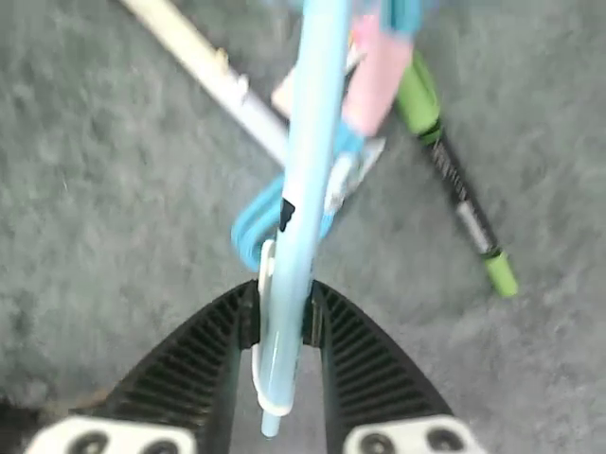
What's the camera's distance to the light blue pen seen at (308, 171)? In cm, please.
10.6 cm
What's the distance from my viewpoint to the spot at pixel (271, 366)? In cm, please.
13.0 cm
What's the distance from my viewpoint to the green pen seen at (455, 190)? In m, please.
0.206 m
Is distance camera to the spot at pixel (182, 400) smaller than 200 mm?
yep
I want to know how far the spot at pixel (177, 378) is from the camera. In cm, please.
9.0 cm
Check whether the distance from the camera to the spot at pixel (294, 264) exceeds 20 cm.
nope
